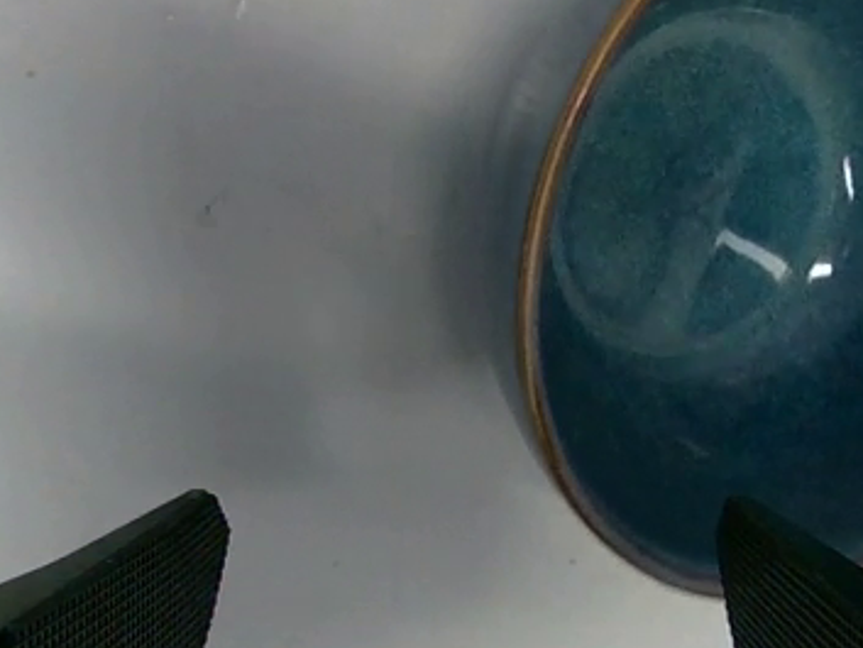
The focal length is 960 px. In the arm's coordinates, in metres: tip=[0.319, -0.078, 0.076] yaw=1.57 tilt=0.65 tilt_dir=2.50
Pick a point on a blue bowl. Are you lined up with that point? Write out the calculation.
Blue bowl: at (842, 169)
Going straight down, the gripper lands at: (348, 369)
Gap right in the image ≈ 0.122 m
Gap up in the image ≈ 0.038 m
Image right, in the arm's axes = (cos(yaw), sin(yaw)) = (cos(1.57), sin(1.57)) = (0.001, 1.000)
Image up, in the arm's axes = (-sin(yaw), cos(yaw)) = (-1.000, 0.001)
Move = gap right × image right + gap up × image up = 0.122 × (0.001, 1.000) + 0.038 × (-1.000, 0.001) = (-0.038, 0.122) m
New position = tip + move = (0.319, -0.078) + (-0.038, 0.122) = (0.281, 0.044) m
Distance to move = √((-0.038)² + 0.122²) = 0.128 m
Lined up (within 0.02 m)? 0.128 ≥ 0.02, so no
